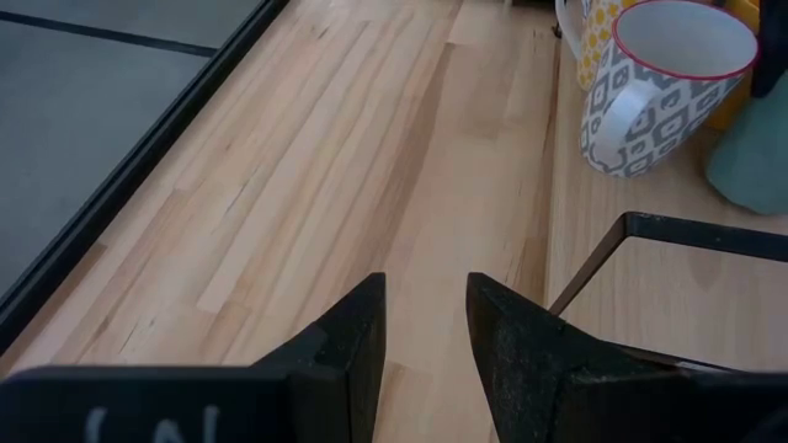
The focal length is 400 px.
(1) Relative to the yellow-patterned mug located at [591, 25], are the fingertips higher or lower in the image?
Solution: lower
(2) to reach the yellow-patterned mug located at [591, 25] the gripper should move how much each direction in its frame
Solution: right: 0.155 m, then up: 0.101 m, then forward: 0.280 m
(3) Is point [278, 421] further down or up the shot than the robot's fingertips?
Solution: down
